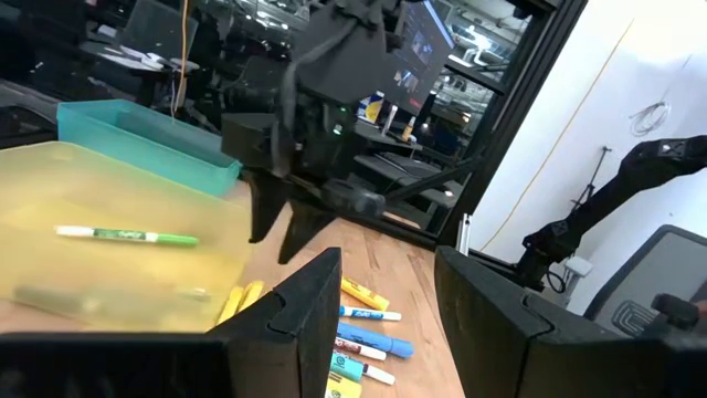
Input: Approach-axis distance from fingertips to the blue marker at <367, 337>, please. Report lengths in centimeters. Return JSON.
Output: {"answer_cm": 22.8}
Input: Given the gripper's current pointing direction, how far ahead of the fingertips is the green-and-white marker at <64, 230> (centimeters)? Return JSON.
Output: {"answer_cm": 23.6}
Input: Relative to the gripper, how far over to the left or right is the green-and-white marker at <64, 230> (centimeters)? Return JSON. Count right as positive.
Output: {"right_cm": -31.3}
Input: From the wrist camera's point of view, how high or low is the blue marker at <367, 337> relative to the gripper's aim (centimeters)? Return JSON. Positive means down.
Output: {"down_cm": 22.4}
